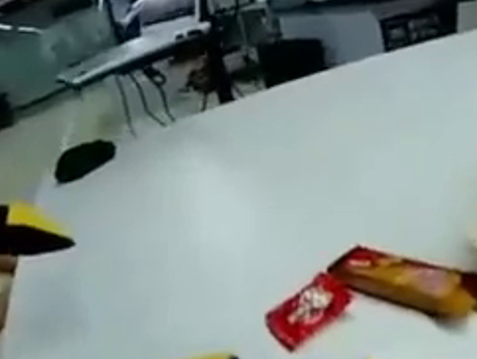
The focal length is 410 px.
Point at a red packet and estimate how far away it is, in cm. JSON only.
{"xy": [298, 316], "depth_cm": 20.8}
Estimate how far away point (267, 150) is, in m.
0.454
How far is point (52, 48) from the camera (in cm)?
481.9
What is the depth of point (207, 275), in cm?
27.3
